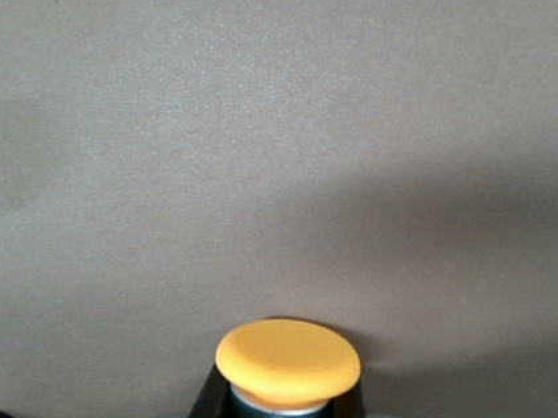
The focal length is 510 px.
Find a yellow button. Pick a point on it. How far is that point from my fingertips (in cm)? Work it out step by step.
Where the fingertips would meet: pixel (287, 394), depth ≈ 16.4 cm
Yellow button: pixel (293, 364), depth ≈ 13.3 cm
Ahead = object depth − fingertip depth = 13.3 − 16.4 = -3.1 cm
Right of the fingertips ≈ 0.4 cm
Down from the fingertips ≈ -1.9 cm
Straight-line distance = √(ahead² + right² + down²) = √((-3.1)² + 0.4² + (-1.9)²) = 3.7 cm
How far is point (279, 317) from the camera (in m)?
0.157
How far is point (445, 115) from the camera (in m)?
0.144
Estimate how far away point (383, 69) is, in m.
0.145
